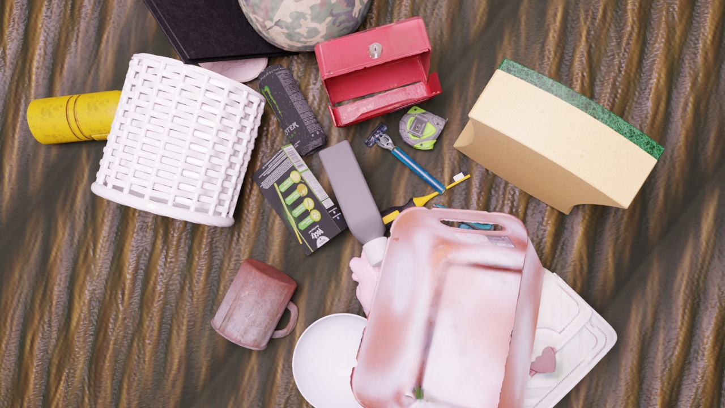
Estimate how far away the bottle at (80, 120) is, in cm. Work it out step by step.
Endpoints: (27, 122), (115, 114)
Real size ≈ 13.3 cm
Size in the image = √((115 − 27)² + (122 − 114)²) = 88 px
Focal length ≈ 520 px
Distance = focal length × real size ÷ size in the image = 520 × 13.3 ÷ 88 = 78.6 cm
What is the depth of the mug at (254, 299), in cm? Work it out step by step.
Endpoints: (281, 271), (241, 346)
Real size ≈ 12.6 cm
Size in the image = √((281 − 241)² + (346 − 271)²) = 85 px
Distance = focal length × real size ÷ size in the image = 520 × 12.6 ÷ 85 = 77.1 cm
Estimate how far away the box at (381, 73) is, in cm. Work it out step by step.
Endpoints: (320, 77), (431, 46)
Real size ≈ 16.3 cm
Size in the image = √((431 − 320)² + (77 − 46)²) = 115 px
Distance = focal length × real size ÷ size in the image = 520 × 16.3 ÷ 115 = 73.7 cm
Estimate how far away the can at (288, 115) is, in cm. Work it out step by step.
Endpoints: (267, 67), (315, 152)
Real size ≈ 14.6 cm
Size in the image = √((315 − 267)² + (152 − 67)²) = 98 px
Distance = focal length × real size ÷ size in the image = 520 × 14.6 ÷ 98 = 77.5 cm
